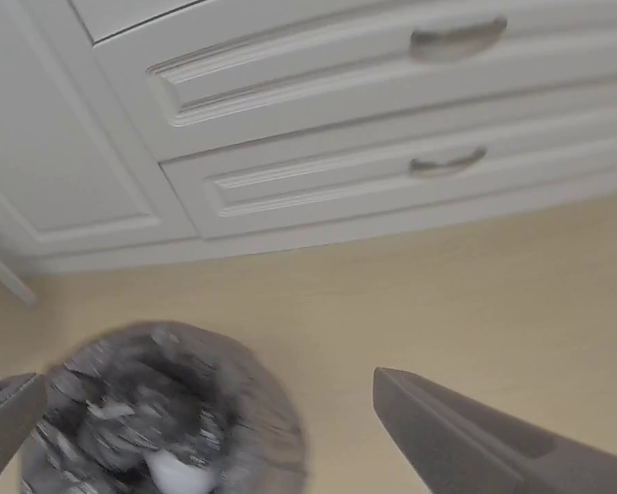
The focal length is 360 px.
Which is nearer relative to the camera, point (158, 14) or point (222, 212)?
point (158, 14)

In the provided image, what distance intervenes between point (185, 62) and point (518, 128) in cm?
44.4

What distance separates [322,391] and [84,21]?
0.563 meters

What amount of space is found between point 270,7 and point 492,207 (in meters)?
0.483

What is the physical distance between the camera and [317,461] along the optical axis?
44.9 centimetres

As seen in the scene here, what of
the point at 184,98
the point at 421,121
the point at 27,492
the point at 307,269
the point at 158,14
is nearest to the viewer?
the point at 27,492

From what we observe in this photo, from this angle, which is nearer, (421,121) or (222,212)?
(421,121)

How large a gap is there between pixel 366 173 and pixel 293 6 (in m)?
0.254

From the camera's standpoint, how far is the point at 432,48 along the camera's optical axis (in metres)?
0.358

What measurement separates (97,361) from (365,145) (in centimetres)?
40.6

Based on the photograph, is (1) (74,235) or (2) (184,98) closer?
(2) (184,98)

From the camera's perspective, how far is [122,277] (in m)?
0.669

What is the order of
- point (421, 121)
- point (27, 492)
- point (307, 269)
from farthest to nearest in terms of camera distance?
point (307, 269), point (421, 121), point (27, 492)

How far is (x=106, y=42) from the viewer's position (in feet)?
1.005

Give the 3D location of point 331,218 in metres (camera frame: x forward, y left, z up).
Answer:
(0.577, -0.037, 0.044)

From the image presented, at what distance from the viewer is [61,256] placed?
64.0 centimetres

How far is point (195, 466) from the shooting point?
264mm

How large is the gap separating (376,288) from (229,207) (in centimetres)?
26.6

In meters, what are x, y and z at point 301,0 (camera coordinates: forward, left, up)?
(0.307, -0.005, 0.239)

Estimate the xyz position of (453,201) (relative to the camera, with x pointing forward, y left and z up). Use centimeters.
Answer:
(58.2, -23.6, 6.8)

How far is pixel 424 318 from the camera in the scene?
0.546m

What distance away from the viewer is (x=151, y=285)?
2.134ft

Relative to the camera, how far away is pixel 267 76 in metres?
0.368
